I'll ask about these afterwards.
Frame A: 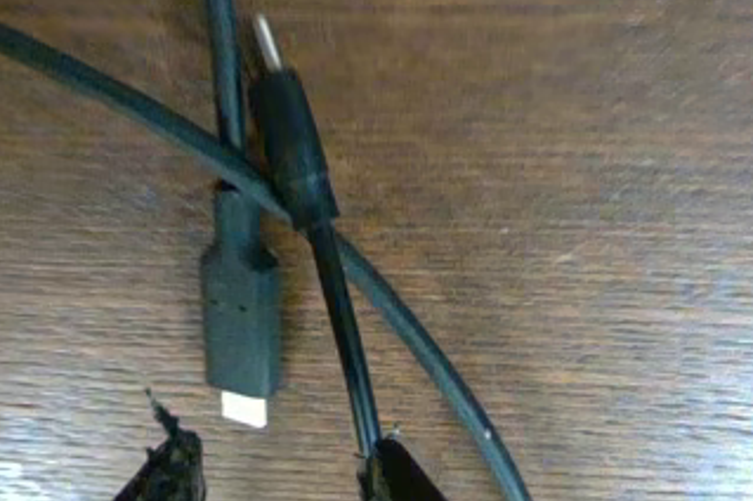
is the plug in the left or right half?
Left
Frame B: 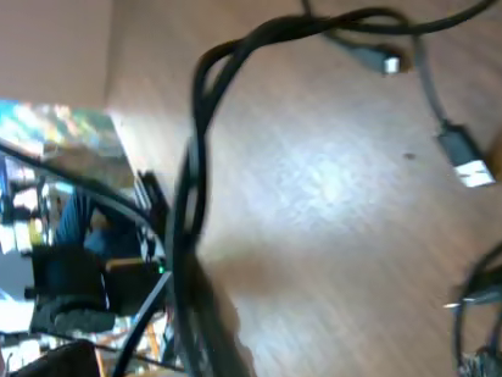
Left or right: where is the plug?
Right
